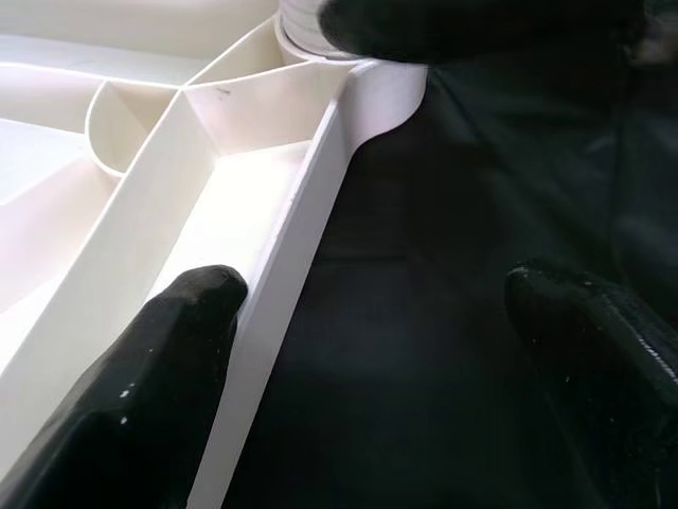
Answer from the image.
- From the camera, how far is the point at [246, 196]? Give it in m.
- 0.156 m
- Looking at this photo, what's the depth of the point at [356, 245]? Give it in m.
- 0.143 m
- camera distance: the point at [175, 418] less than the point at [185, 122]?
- yes
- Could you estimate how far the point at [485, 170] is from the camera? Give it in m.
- 0.151 m
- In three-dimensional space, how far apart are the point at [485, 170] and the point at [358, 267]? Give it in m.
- 0.058 m
